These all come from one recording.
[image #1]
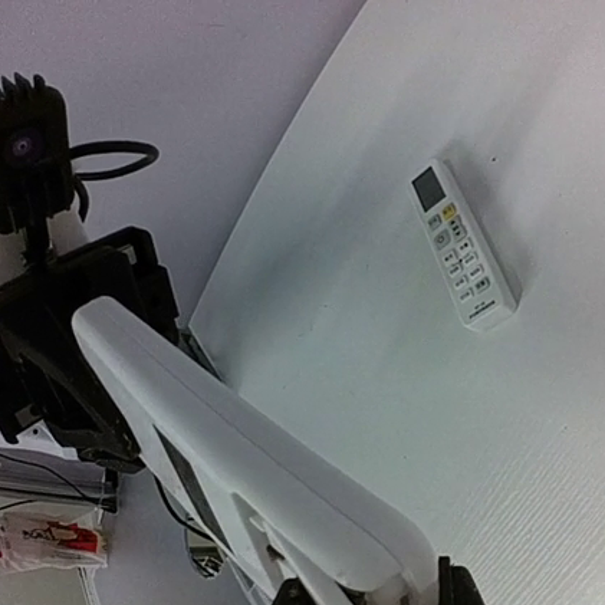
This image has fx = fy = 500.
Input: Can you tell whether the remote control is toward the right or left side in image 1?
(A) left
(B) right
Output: (B) right
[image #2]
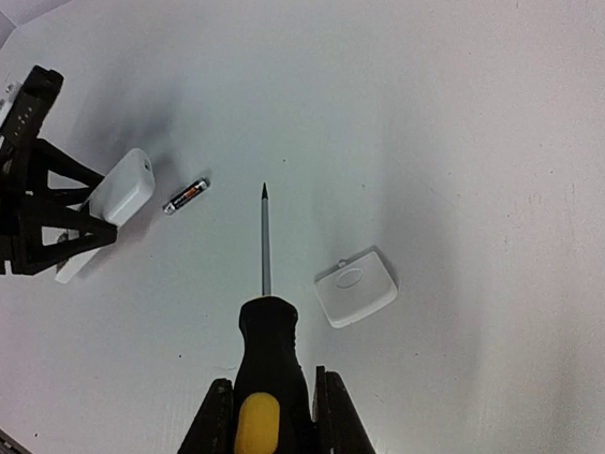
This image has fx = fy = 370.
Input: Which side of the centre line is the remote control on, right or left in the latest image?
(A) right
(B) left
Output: (B) left
